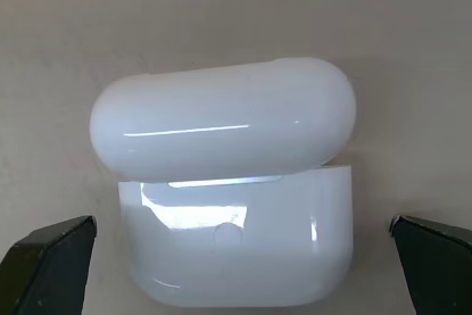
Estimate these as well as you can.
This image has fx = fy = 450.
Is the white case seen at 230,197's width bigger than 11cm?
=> no
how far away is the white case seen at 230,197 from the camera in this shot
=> around 9.1cm
